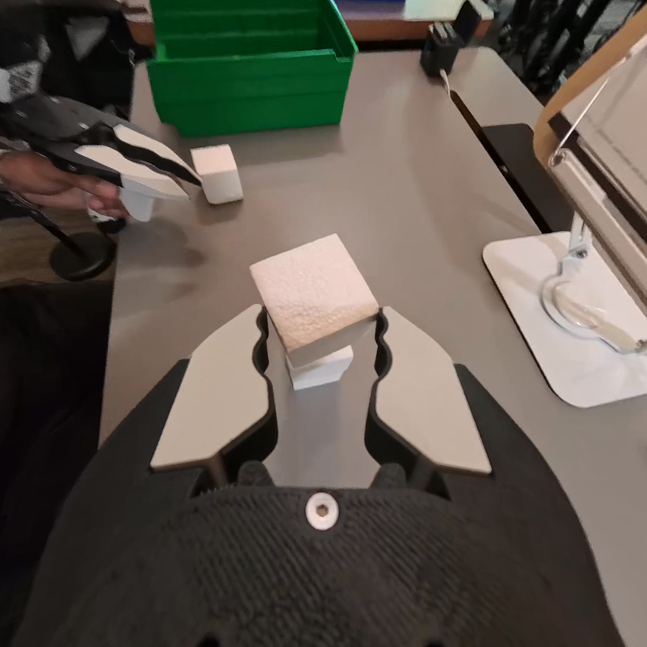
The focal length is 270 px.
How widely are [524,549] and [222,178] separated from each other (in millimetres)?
413

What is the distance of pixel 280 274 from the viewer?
13.3 cm

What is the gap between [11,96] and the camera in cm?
23.5

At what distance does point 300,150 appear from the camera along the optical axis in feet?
1.442

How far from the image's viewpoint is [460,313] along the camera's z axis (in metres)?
0.334

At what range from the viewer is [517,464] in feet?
0.206

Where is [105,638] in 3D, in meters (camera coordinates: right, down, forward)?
(-0.030, 0.043, 0.037)

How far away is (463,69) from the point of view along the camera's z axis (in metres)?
0.572

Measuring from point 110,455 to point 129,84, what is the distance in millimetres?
1177

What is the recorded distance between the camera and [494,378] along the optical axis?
0.303 metres

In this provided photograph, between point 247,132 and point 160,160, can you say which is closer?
point 160,160

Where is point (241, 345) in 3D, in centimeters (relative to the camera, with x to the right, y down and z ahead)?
(-3.0, 0.8, 9.9)

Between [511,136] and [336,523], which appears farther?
[511,136]

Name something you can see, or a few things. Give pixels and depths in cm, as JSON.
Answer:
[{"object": "green bin", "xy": [248, 66], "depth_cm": 36.5}, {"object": "white foam cube", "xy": [313, 297], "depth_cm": 13.0}, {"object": "foam block", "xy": [320, 371], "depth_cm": 22.0}, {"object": "grey table", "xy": [385, 182], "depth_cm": 42.1}]

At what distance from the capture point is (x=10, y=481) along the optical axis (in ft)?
0.906

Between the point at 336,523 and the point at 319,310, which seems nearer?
the point at 336,523

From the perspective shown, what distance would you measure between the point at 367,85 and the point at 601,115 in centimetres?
44.4

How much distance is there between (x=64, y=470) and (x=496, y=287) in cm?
55.4
